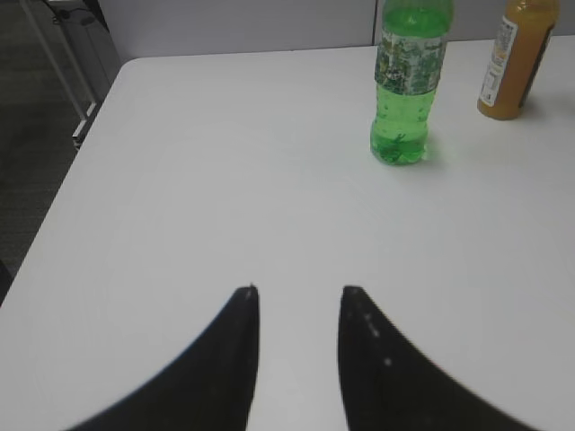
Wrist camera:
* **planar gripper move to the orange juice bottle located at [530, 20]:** Right by 9.0 inches, up by 3.5 inches
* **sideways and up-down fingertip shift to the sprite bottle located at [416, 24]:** Right by 3.9 inches, up by 3.2 inches
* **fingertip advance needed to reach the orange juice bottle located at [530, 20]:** 14.4 inches
